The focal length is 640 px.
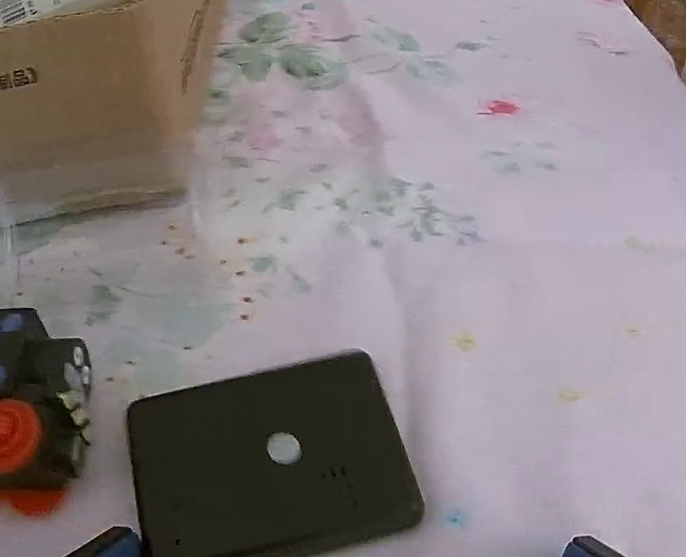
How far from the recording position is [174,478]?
14.8 cm

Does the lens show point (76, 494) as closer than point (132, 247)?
Yes

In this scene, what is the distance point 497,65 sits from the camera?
0.29 meters

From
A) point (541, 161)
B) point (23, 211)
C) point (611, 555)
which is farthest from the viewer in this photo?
point (541, 161)

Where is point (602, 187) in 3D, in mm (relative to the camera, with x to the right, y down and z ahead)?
(98, -37, 233)

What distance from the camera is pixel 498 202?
0.23m

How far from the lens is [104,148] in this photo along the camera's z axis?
0.638ft

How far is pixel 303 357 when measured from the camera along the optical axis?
18.2cm

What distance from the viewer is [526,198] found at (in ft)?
0.75

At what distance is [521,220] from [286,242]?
81 millimetres

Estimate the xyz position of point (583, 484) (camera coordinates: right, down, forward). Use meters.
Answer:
(0.064, 0.053, 0.156)

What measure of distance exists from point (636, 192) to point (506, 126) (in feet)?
0.19

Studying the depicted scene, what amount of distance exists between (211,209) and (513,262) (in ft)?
0.34

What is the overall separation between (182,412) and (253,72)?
17.8cm

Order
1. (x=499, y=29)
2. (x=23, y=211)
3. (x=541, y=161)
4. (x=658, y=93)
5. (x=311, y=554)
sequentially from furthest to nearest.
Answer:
(x=499, y=29)
(x=658, y=93)
(x=541, y=161)
(x=23, y=211)
(x=311, y=554)

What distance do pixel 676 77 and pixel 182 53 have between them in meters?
0.24

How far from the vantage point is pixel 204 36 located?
25.5cm

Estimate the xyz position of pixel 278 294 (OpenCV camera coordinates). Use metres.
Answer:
(-0.020, 0.005, 0.197)

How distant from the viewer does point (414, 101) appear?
26.7 cm

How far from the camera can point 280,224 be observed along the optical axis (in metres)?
0.22

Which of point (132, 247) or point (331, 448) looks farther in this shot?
point (132, 247)

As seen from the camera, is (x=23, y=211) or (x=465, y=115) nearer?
(x=23, y=211)

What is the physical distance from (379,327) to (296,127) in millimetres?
103
